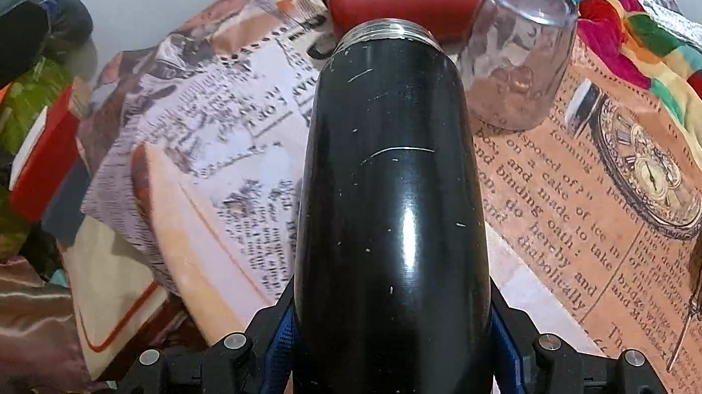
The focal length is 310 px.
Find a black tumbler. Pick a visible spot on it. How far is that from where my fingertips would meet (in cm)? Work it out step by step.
Where the fingertips would meet: at (390, 289), depth ≈ 12.9 cm
Black tumbler: at (393, 366), depth ≈ 6.4 cm
Forward = object depth − fingertip depth = 6.4 − 12.9 = -6.5 cm
Right of the fingertips ≈ 0.0 cm
Down from the fingertips ≈ 0.1 cm
Total distance = √(forward² + right² + down²) = √((-6.5)² + 0.0² + 0.1²) = 6.5 cm
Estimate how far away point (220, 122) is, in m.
0.201
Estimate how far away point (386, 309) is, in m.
0.069
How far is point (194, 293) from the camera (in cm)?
15.4
